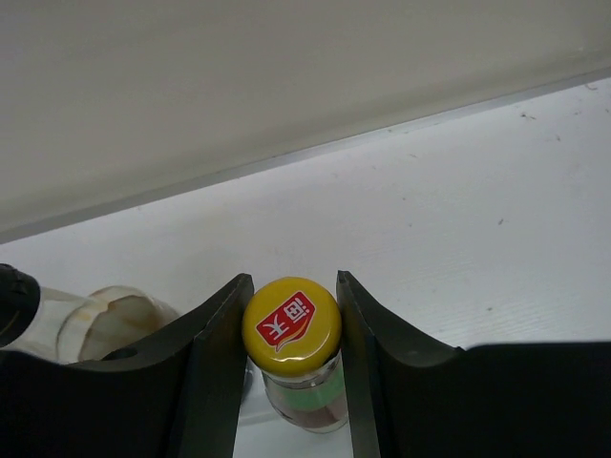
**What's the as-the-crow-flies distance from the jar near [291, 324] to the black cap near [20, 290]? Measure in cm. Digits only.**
11.0

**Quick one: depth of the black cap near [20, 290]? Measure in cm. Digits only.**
14.2

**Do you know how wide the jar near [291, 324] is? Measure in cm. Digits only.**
2.6

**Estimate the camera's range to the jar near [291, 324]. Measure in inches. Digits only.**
4.4

